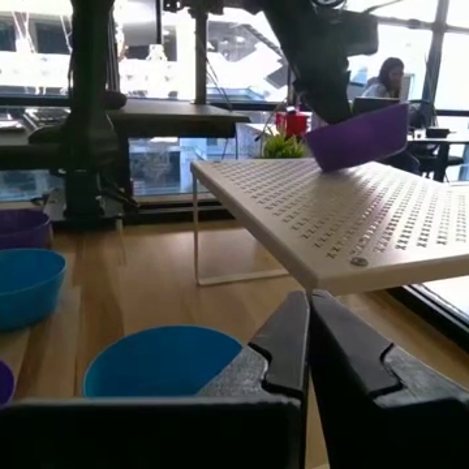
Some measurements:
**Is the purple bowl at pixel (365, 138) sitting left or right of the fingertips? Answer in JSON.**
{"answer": "right"}

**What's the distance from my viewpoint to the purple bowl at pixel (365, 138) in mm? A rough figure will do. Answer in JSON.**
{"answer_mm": 450}

